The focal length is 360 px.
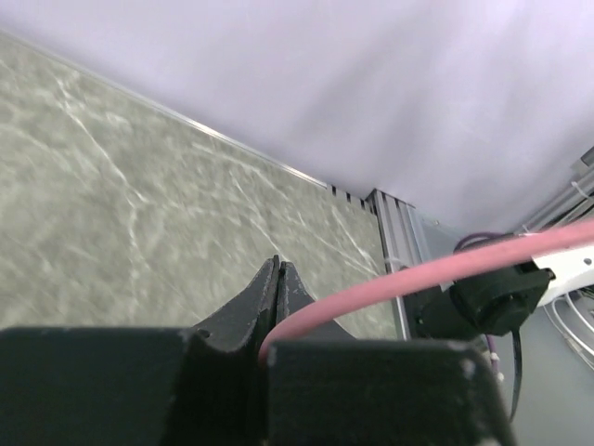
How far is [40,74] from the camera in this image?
448 mm

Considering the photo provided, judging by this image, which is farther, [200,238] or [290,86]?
[290,86]

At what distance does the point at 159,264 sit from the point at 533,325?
0.598 metres

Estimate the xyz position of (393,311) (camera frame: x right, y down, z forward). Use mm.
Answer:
(125, 110, 462)

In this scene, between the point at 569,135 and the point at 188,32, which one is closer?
the point at 188,32

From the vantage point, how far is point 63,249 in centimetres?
30.6

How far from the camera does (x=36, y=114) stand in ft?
1.304

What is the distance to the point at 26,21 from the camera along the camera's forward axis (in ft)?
1.700

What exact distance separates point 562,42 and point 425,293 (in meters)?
0.405

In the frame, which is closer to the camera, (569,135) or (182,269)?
(182,269)

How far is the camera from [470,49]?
51.7 centimetres

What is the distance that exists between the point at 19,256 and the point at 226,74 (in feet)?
1.269

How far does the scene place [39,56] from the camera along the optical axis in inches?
18.60

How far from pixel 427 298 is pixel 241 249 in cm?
25.0

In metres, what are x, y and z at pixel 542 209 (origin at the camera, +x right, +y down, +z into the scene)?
(0.464, -0.030, 0.677)

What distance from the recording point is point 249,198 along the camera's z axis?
474 millimetres

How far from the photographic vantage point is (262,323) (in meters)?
0.083
